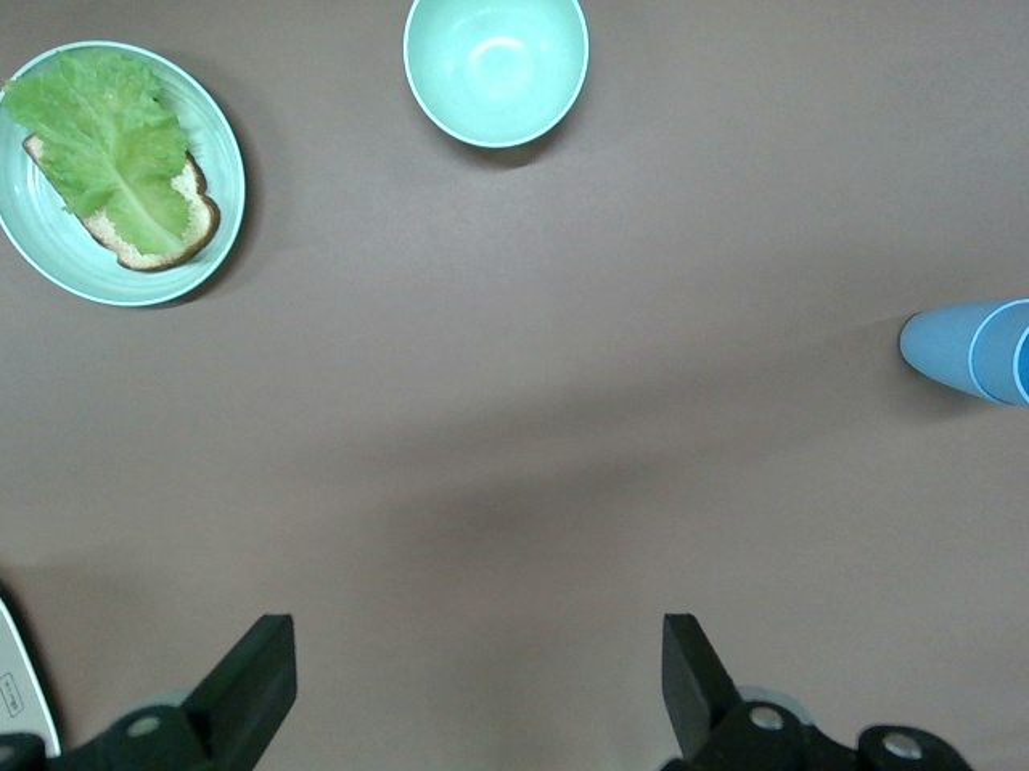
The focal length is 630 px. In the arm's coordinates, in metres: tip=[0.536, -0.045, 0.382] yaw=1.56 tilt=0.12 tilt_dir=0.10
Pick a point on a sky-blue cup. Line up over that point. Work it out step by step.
Sky-blue cup: pixel (999, 349)
Spot straight below the gripper: (502, 372)
Offset right in the image ≈ 0.349 m
Offset up in the image ≈ 0.031 m
Image right, in the arm's axes = (cos(yaw), sin(yaw)) = (cos(1.56), sin(1.56)) = (0.011, 1.000)
Image up, in the arm's axes = (-sin(yaw), cos(yaw)) = (-1.000, 0.011)
Move = offset right × image right + offset up × image up = 0.349 × (0.011, 1.000) + 0.031 × (-1.000, 0.011) = (-0.027, 0.349) m
Goal = tip + move = (0.536, -0.045) + (-0.027, 0.349) = (0.509, 0.304) m
Distance to move = √((-0.027)² + 0.349²) = 0.350 m
Lined up to begin with (within 0.02 m)? 0.350 ≥ 0.02, so no
